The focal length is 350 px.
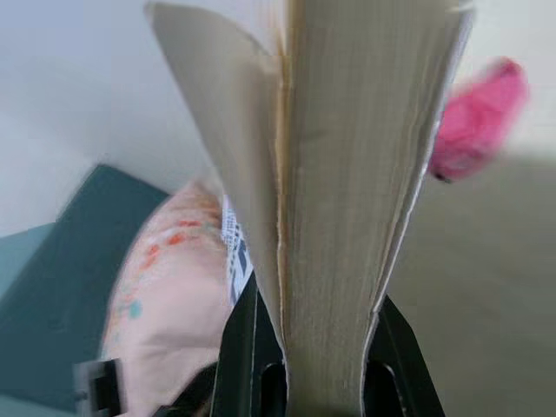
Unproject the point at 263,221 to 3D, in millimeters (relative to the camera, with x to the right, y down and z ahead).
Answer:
(-3, 3, 64)

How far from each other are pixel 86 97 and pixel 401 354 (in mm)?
977

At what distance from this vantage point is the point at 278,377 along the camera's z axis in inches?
2.60

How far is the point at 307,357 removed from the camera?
63mm

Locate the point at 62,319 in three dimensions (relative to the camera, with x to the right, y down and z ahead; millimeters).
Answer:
(-516, 274, 832)

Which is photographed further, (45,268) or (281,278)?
(45,268)

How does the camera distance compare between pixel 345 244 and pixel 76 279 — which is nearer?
pixel 345 244

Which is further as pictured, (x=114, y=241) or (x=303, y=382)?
(x=114, y=241)

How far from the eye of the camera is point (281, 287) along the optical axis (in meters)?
0.062

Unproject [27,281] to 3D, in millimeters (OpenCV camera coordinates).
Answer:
(-605, 186, 837)

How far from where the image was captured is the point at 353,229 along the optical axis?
5.9 cm

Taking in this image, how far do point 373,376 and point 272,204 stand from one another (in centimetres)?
3.9

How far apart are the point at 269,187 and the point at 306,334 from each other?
27mm

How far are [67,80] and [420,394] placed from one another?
3.300ft

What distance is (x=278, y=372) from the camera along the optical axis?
0.215 ft

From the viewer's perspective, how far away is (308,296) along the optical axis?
0.060 metres

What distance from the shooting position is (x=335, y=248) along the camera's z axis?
59 mm

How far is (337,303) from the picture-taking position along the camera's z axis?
60 millimetres

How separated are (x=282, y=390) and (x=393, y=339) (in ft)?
0.079

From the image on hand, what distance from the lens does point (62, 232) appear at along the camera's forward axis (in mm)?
874
